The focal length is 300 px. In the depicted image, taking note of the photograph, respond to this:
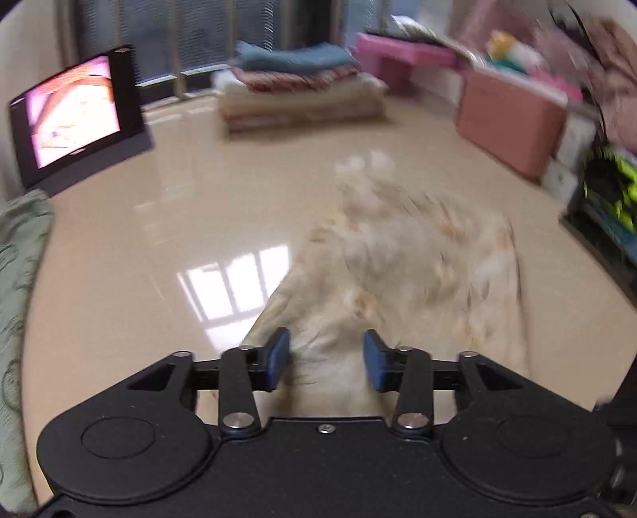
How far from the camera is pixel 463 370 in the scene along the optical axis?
3.18 inches

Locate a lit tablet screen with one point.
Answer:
(74, 116)

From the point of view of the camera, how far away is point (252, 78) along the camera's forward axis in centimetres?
35.1

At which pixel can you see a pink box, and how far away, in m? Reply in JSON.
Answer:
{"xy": [510, 120], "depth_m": 0.338}

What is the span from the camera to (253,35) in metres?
0.54

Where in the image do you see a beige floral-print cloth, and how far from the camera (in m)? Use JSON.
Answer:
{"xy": [406, 263], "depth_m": 0.205}

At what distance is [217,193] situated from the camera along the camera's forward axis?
29.0 centimetres

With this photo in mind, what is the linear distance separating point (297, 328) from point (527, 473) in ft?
0.44

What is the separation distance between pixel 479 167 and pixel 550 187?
0.12 metres

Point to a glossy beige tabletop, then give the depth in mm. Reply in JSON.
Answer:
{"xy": [159, 207], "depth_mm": 272}

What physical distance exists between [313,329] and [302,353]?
0.01 metres

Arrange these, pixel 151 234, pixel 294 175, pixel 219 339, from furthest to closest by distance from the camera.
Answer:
pixel 294 175 → pixel 151 234 → pixel 219 339

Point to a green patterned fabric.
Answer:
(20, 287)

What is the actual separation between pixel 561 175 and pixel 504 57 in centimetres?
22.7

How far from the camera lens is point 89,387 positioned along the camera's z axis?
0.454 ft

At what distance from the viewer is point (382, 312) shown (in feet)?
0.58

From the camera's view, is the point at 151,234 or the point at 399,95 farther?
the point at 399,95

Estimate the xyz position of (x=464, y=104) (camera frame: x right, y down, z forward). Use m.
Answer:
(0.231, -0.265, 0.408)

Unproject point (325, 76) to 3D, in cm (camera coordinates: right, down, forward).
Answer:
(-0.2, -28.0, 38.6)

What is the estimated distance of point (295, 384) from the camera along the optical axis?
0.14m

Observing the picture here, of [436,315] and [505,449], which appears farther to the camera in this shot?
[436,315]

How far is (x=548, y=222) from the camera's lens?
0.951 ft
